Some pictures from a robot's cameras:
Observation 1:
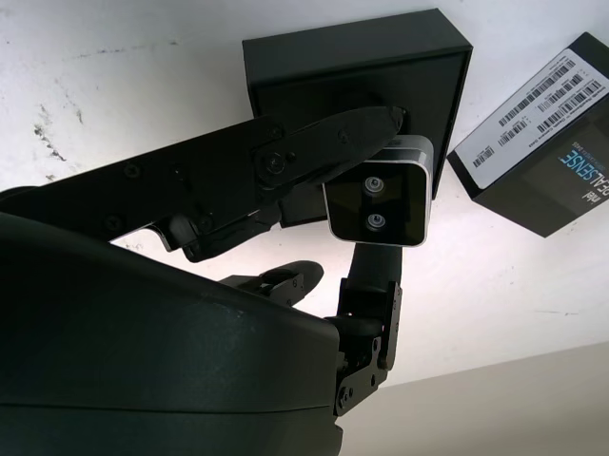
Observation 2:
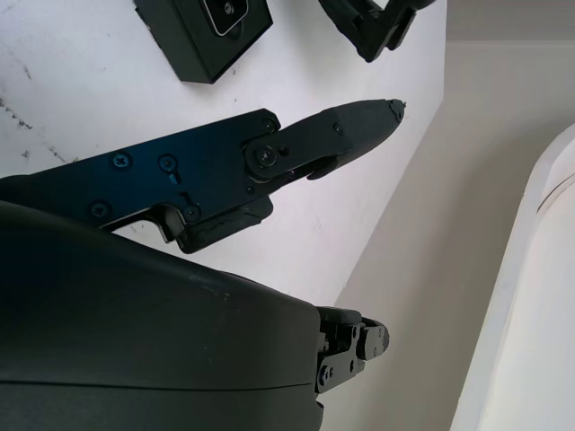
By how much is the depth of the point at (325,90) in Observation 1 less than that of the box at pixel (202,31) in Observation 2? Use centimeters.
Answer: 10.1
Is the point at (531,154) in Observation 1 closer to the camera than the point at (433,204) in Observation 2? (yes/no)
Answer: yes
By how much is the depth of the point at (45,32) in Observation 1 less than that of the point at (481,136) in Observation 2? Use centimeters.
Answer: 93.4
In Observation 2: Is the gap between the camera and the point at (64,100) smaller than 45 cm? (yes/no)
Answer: yes
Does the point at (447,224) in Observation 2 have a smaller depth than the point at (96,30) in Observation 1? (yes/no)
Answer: no
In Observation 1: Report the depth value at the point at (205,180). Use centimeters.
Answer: 8.3
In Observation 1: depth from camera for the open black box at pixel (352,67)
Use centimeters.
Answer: 13.9
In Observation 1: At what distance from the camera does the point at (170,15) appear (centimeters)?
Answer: 15.0
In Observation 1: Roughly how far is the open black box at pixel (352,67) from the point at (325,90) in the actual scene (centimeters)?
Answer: 1.3
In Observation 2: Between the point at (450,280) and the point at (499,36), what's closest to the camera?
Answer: point at (450,280)
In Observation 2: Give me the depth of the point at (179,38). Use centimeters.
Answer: 24.1
